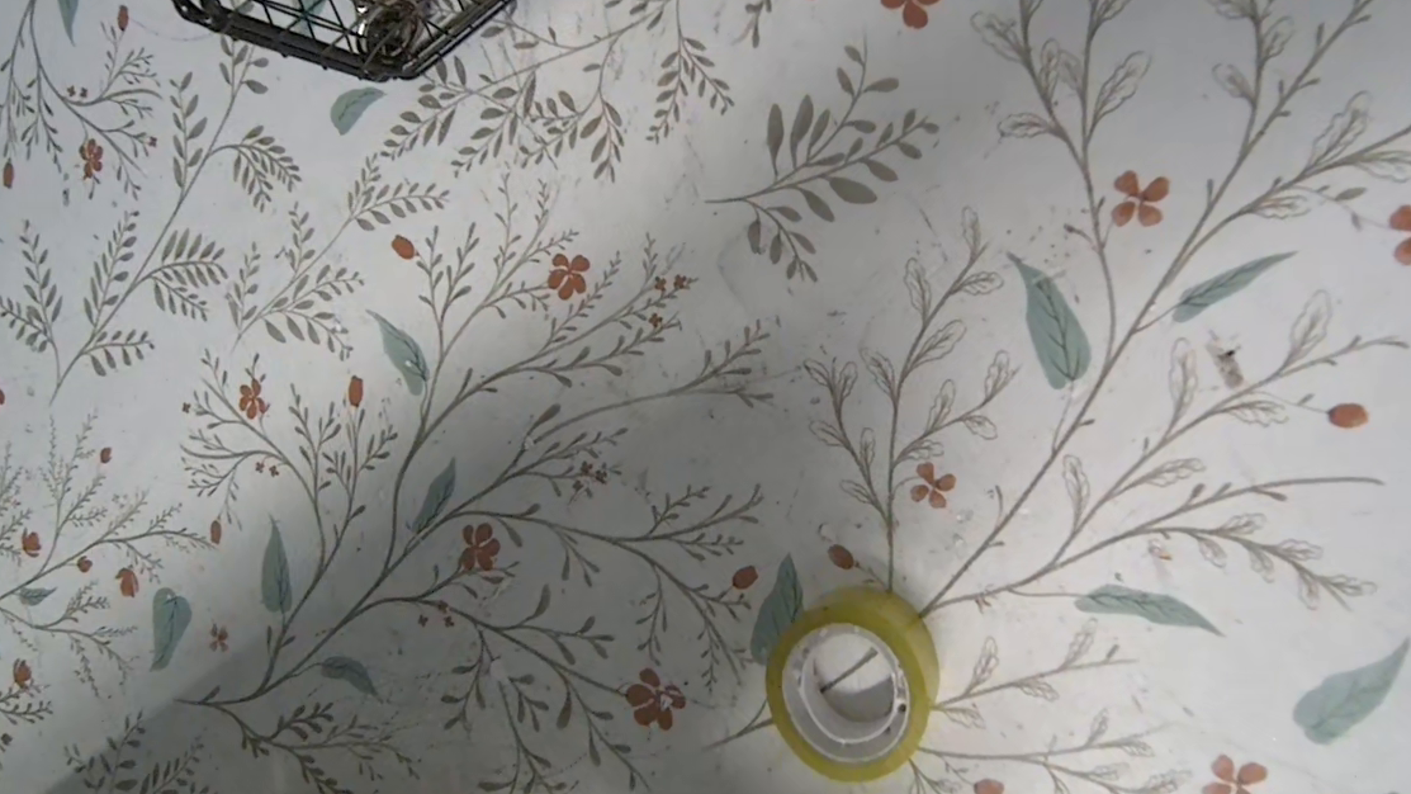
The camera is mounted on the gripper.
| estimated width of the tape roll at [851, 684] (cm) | 4.9 |
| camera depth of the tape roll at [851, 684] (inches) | 9.8 |
